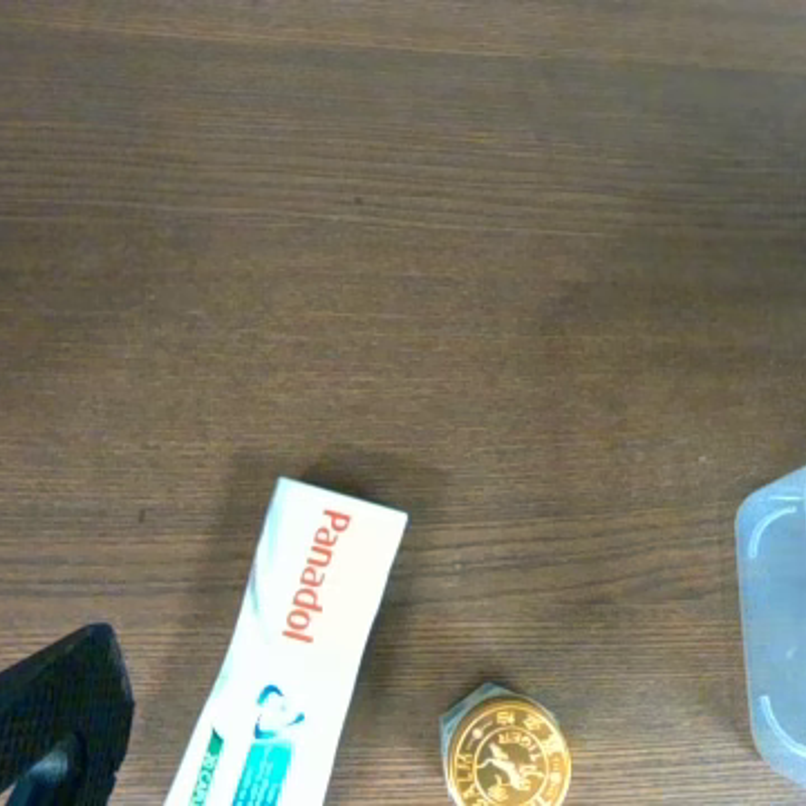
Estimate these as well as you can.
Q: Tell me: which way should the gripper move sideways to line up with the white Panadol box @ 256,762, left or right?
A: left
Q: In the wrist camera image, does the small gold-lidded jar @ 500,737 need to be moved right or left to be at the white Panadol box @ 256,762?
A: left
